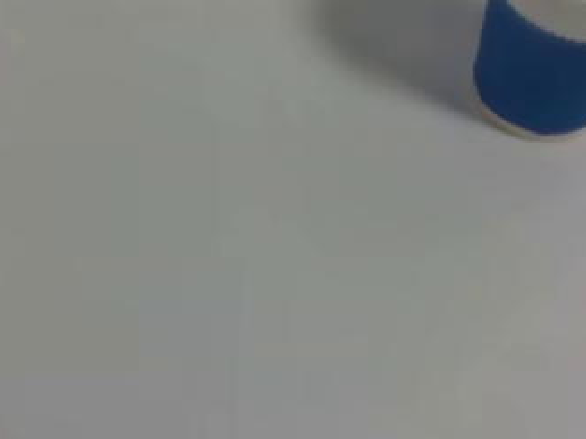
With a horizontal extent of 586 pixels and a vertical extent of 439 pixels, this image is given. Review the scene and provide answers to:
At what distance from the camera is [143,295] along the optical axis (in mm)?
375

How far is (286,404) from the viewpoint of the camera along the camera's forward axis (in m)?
0.355

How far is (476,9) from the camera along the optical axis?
18.41 inches

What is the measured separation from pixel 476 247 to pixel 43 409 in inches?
6.48

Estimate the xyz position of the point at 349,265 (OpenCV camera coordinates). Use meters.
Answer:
(0.020, 0.016, 0.391)

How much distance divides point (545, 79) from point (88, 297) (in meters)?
0.179

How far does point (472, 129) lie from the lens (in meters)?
0.432

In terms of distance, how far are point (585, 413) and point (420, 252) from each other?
0.259 ft

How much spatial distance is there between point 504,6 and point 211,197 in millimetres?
125

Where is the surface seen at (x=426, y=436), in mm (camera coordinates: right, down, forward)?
(43, 70, 353)

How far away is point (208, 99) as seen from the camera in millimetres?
432

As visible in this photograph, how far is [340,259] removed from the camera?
1.286ft

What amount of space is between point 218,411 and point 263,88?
0.473ft

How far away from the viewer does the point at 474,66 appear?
0.442 m

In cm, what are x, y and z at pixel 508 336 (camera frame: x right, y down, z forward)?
(7.4, 4.0, 37.9)

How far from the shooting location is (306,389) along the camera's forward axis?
359 mm

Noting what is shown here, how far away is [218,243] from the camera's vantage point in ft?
1.285

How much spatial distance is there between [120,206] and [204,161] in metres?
0.038
